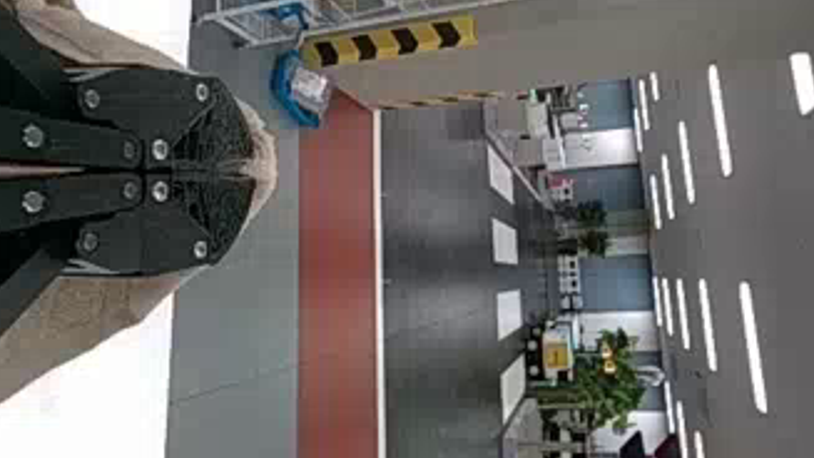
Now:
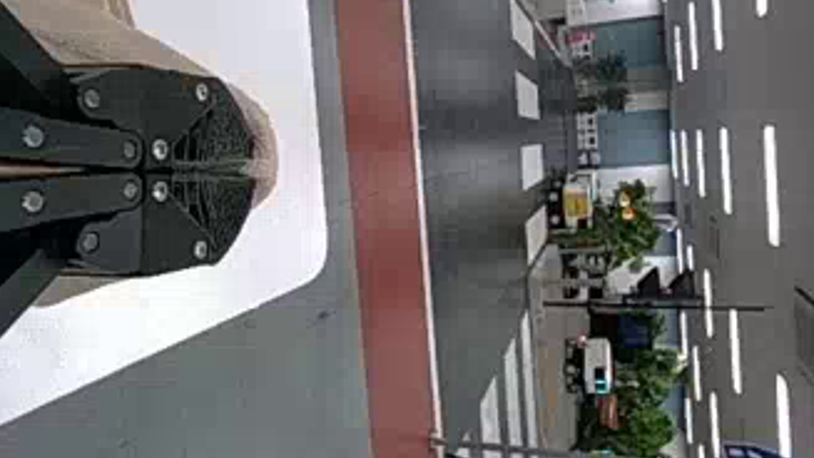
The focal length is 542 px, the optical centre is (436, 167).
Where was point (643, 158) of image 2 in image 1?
[626, 303]
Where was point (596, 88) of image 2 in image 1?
[576, 231]
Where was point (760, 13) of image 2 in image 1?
[725, 173]
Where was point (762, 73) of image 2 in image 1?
[733, 229]
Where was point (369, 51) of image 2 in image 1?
[334, 206]
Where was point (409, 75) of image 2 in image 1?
[376, 228]
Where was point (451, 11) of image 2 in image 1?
[426, 162]
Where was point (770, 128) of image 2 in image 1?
[745, 285]
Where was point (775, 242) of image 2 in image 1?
[763, 409]
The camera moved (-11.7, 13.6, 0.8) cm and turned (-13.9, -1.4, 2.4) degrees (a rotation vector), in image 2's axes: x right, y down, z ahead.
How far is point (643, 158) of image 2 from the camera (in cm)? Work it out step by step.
Match in image 1: (626, 303)
Lens distortion: small
Without the rotation = (626, 303) rotated by (13.9, 1.4, -2.4) degrees = (638, 161)
Shift in x = 638 − 643 = -5 px, too small to triangulate
Depth ≈ 1203.8 cm
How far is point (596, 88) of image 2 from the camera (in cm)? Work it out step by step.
Match in image 1: (576, 231)
Lens distortion: small
Without the rotation = (576, 231) rotated by (13.9, 1.4, -2.4) degrees = (590, 93)
Shift in x = 590 − 596 = -6 px, too small to triangulate
Depth ≈ 1211.1 cm
